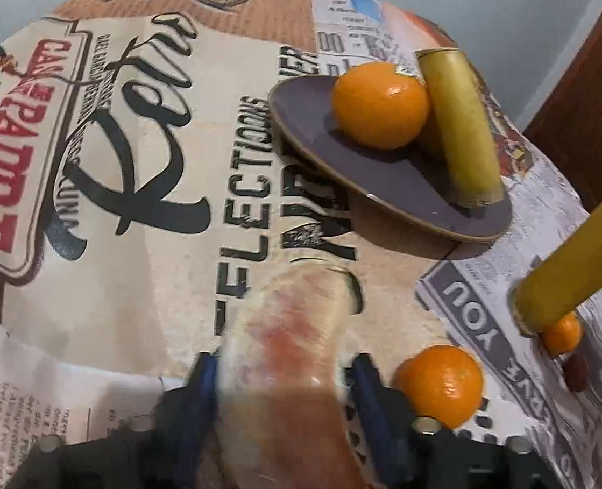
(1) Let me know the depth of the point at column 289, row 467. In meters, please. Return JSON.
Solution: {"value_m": 0.083}
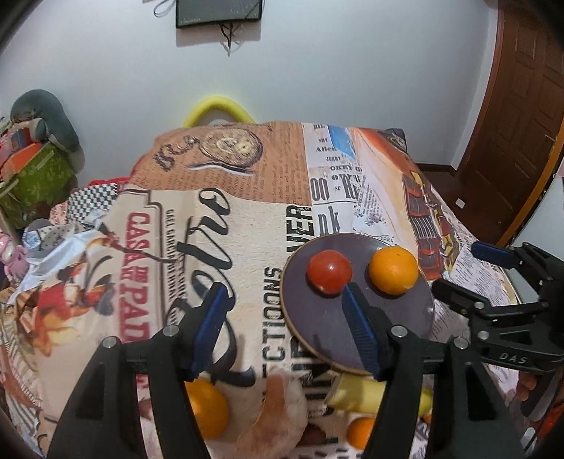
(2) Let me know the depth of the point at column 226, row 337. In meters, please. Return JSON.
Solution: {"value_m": 0.206}
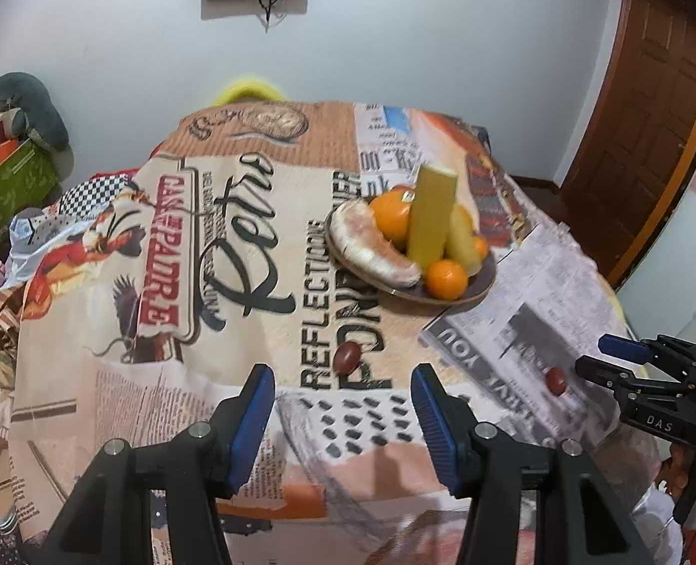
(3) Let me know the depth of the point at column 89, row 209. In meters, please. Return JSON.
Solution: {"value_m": 0.551}
